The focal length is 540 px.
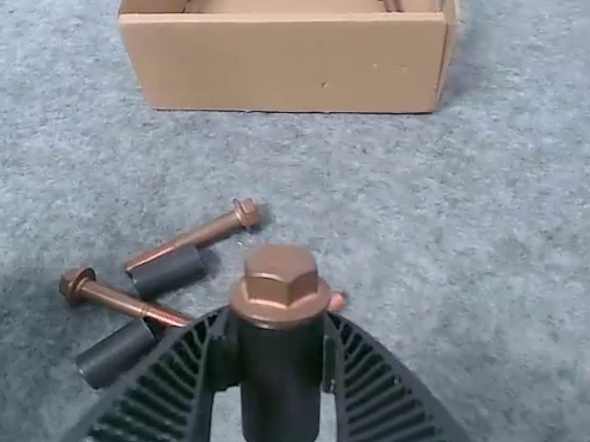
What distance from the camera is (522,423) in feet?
0.732

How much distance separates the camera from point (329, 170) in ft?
1.030

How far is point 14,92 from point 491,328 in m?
0.342

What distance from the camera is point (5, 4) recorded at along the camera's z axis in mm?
453

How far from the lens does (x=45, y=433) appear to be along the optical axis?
241 mm

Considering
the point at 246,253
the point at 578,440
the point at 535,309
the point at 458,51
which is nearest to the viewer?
the point at 578,440

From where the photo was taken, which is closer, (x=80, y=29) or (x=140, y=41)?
(x=140, y=41)

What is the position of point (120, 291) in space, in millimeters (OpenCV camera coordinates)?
(-87, 35, 270)

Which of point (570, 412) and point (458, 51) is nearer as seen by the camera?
point (570, 412)

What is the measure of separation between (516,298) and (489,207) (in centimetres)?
5.5

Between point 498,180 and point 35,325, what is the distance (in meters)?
0.256

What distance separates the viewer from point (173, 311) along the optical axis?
0.262 metres

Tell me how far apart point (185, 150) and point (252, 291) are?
23.7 centimetres

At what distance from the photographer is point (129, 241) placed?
0.297m

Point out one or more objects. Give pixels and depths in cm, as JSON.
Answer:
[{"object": "rigid sleeve", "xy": [277, 398], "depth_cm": 12.0}]

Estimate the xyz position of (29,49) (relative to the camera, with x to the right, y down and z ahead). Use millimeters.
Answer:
(-197, -127, 407)

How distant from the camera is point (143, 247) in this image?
294mm

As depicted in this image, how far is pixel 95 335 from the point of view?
0.874 ft
